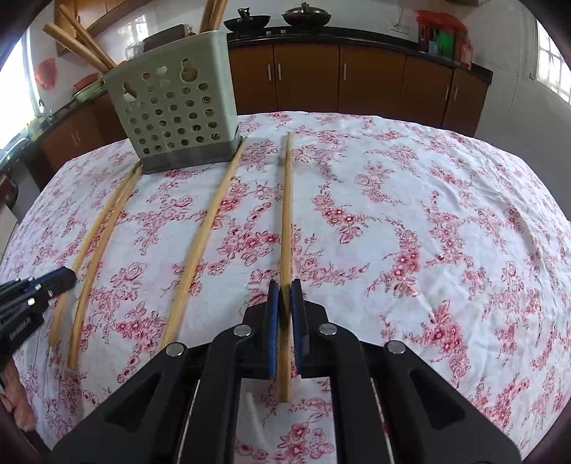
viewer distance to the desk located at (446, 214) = 6.5 in
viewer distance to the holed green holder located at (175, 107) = 6.8 in
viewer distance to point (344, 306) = 4.8 in
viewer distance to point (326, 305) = 4.8 in
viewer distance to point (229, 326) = 4.6 in
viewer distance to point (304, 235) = 6.2 in
